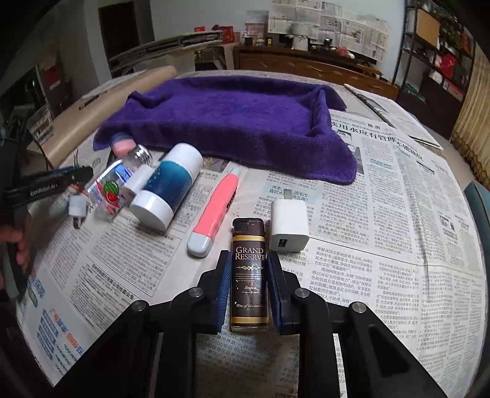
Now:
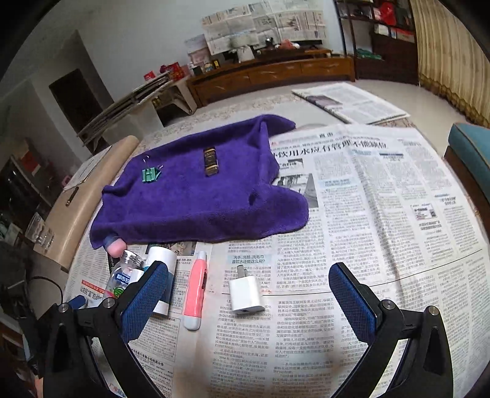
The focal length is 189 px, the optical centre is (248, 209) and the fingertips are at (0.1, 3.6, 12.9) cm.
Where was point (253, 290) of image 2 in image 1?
[303, 216]
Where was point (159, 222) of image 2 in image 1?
[200, 124]
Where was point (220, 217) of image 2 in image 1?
[277, 137]
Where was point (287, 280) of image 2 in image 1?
[329, 227]
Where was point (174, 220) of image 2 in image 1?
[217, 126]
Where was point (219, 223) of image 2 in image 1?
[272, 144]
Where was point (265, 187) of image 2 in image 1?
[328, 129]
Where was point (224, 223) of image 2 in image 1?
[278, 146]
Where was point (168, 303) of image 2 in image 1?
[173, 214]
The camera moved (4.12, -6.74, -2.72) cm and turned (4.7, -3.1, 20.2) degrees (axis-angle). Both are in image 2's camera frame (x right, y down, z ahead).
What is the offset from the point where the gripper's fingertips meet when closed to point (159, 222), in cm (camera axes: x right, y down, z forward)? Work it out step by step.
Same point in image 1: (200, 124)
Lens distortion: too large to triangulate
Depth ≈ 21.6 cm
Right of the camera ≈ -11.1 cm
Down from the camera ≈ 1.6 cm
Offset = (right, down, depth) − fingertips = (-11.1, 1.6, 21.6) − (0.1, 3.6, 12.9) = (-11.2, -2.0, 8.7) cm
If I closed now, would that point be between the fingertips? no
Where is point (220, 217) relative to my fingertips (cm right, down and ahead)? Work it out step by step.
Same point in image 1: (277, 137)
Lens distortion: small
Without the rotation = (277, 137) rotated by (-4.7, 3.1, -20.2) degrees = (263, 146)
Parallax in y = 146 − 217 = -71 px
Pixels from centre = 146 − 209 = -63 px
Depth = (focal length × move down − pixels from centre × move ahead) ÷ parallax = (189 × (-6.74) − (-63) × (-2.72)) ÷ (-71) = (-1273.86 − 171.36) ÷ (-71) = -1445.22 ÷ (-71) = 20.4 cm
Right of the camera = (x − centre x) × depth ÷ focal length = (220 − 248) × 20.4 ÷ 189 = -3.0 cm
Down from the camera = (y − centre y) × depth ÷ focal length = (217 − 209) × 20.4 ÷ 189 = 0.9 cm
Offset = (right, down, depth) − fingertips = (-3.0, 0.9, 20.4) − (0.1, 3.6, 12.9) = (-3.1, -2.7, 7.5) cm
If I closed now, would that point be between the fingertips? no
